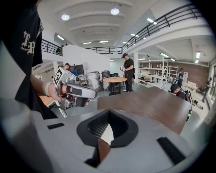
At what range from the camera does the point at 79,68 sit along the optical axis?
3338mm

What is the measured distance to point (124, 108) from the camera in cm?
47.7

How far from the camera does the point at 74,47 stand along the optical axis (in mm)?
2970

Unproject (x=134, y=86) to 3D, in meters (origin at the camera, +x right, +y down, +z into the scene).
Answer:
(1.786, 0.138, 3.265)

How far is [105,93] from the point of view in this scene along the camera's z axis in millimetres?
2508

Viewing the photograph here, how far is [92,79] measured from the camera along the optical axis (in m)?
2.471

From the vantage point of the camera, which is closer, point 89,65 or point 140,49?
point 140,49

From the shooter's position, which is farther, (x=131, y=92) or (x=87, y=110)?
(x=87, y=110)

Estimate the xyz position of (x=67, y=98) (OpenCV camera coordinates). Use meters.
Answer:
(-0.155, 0.052, 0.155)

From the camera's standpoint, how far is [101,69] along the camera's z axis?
156.95 inches

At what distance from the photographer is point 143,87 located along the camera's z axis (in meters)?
3.017

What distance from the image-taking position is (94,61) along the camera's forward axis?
3.689m

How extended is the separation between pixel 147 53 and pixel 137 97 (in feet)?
16.708

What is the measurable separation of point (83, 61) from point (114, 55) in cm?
320.7

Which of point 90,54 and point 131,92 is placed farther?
point 90,54

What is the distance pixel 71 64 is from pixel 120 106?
14.622ft

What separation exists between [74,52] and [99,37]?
4495mm
